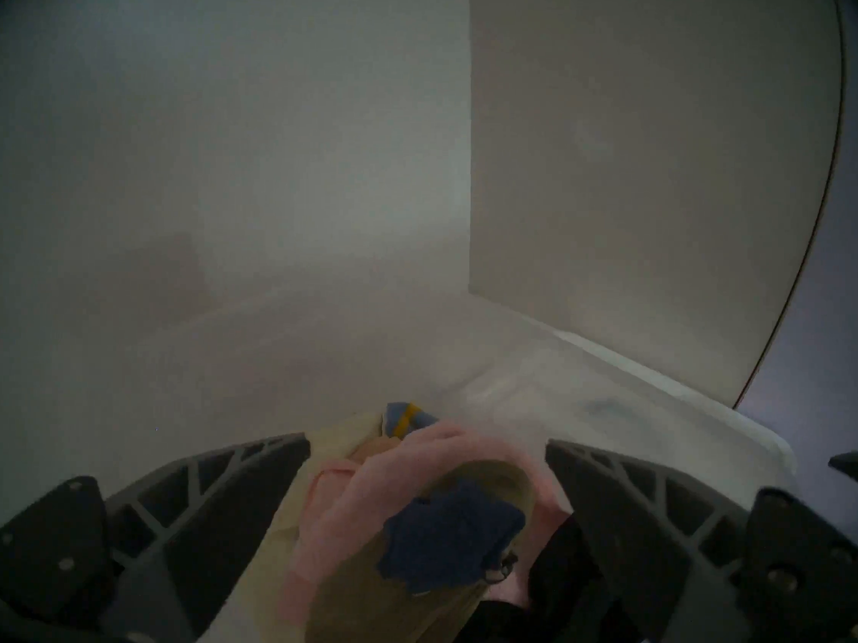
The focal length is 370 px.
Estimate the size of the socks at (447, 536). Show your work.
Physical size ≈ 8.2 cm
Endpoints: (413, 594), (478, 485)
Size in pixels = √((478 - 413)² + (594 - 485)²) = 127 px
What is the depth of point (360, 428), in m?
0.395
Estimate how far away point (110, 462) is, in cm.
43.5
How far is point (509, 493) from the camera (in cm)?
27.0
